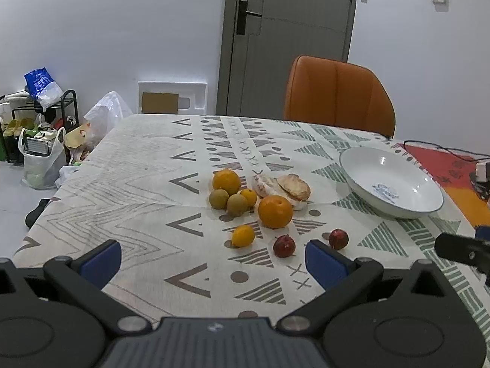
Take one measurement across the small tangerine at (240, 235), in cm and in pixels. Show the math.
Real size ≈ 2.7 cm
Edge pixels: (231, 237), (254, 234)
Size in the image = √((254 − 231)² + (237 − 234)²) = 23 px
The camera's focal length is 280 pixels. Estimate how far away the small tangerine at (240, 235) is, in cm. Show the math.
Depth = focal length × real size / size in the image = 280 × 2.7 / 23 = 32.9 cm
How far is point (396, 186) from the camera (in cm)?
44.6
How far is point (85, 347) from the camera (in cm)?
4.7
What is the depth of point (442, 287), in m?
0.06
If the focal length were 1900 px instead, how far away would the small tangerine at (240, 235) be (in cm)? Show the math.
Depth = focal length × real size / size in the image = 1900 × 2.7 / 23 = 223.0 cm
